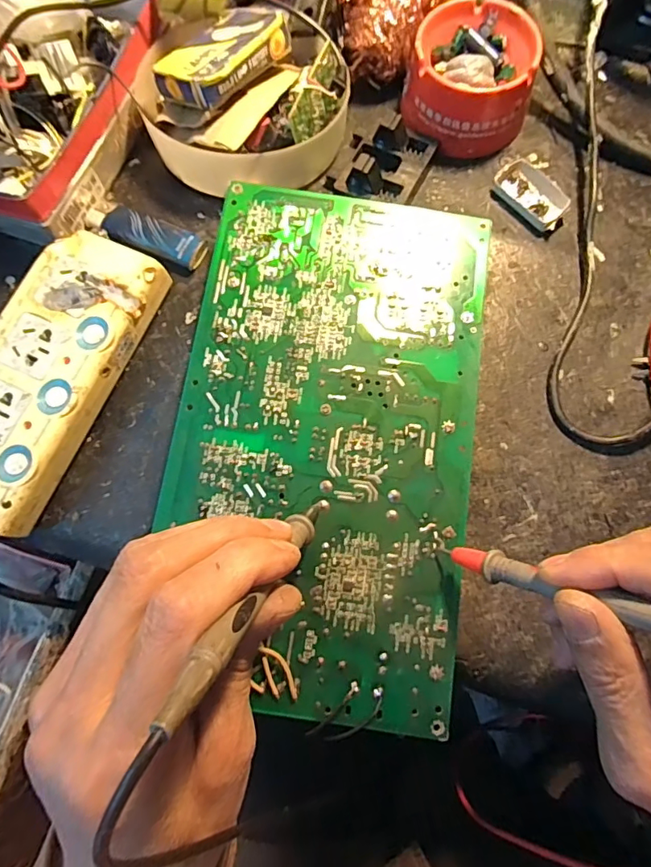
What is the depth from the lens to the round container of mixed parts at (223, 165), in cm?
32.6
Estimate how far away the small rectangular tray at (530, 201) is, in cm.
33.2
